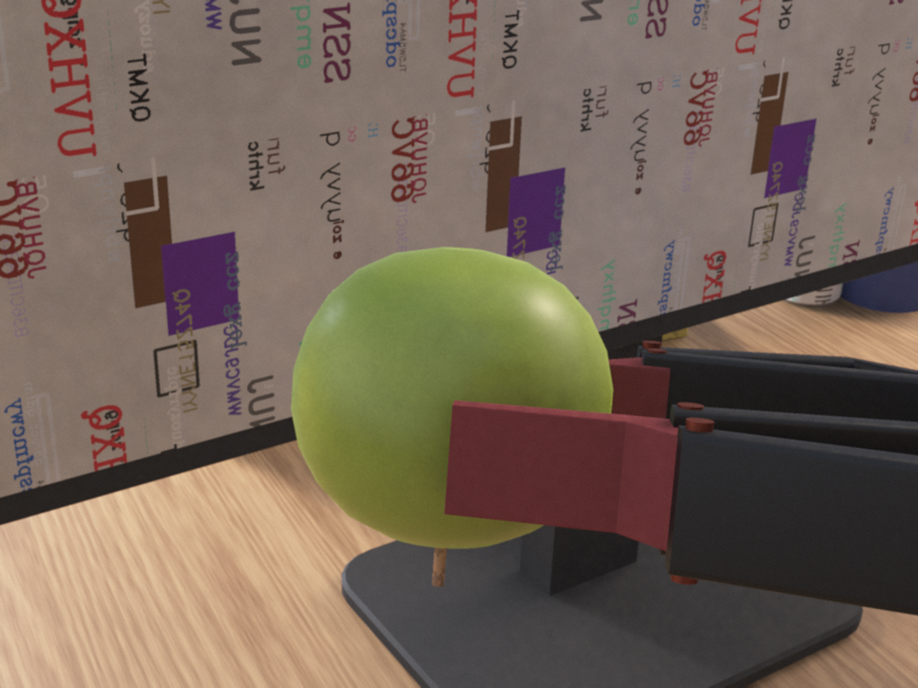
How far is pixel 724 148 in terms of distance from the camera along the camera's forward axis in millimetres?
561

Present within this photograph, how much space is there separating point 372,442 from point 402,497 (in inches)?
0.47

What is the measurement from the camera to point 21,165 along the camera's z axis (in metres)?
0.395

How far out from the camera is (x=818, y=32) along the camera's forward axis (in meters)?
0.563

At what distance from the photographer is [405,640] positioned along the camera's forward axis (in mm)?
601

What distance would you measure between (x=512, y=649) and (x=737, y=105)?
26.4 cm

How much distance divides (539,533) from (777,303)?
16.27 inches

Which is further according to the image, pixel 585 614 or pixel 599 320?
pixel 585 614

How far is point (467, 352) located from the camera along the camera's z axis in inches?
9.30

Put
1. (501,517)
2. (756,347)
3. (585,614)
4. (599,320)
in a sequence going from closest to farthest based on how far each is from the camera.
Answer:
1. (501,517)
2. (599,320)
3. (585,614)
4. (756,347)

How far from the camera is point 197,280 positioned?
1.460 feet

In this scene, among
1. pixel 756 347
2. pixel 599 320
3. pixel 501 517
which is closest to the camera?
pixel 501 517

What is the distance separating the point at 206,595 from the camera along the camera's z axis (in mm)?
642

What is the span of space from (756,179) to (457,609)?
0.245 meters

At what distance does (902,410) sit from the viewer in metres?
0.290

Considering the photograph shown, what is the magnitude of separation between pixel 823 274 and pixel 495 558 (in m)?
0.216

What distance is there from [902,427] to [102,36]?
10.72 inches

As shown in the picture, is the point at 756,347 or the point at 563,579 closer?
the point at 563,579

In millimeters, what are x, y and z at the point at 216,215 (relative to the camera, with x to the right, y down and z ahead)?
(-82, -43, 439)

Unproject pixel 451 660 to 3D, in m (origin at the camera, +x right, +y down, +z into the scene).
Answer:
(-0.003, 0.144, 0.590)

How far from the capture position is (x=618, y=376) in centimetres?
29.7

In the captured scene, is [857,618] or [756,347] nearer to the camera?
[857,618]

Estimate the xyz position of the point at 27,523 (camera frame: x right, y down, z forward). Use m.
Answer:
(-0.229, 0.095, 0.691)
